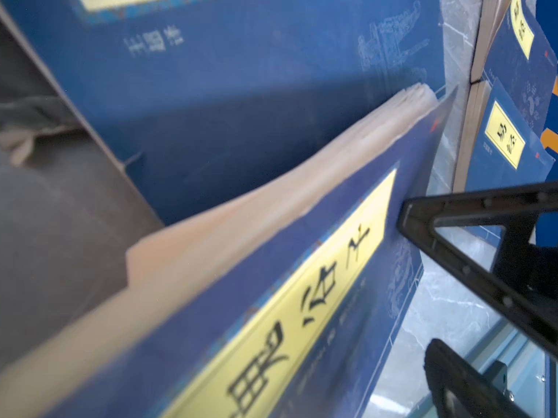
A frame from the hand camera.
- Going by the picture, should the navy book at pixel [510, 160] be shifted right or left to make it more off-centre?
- right
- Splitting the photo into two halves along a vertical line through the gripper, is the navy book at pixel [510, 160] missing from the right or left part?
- left
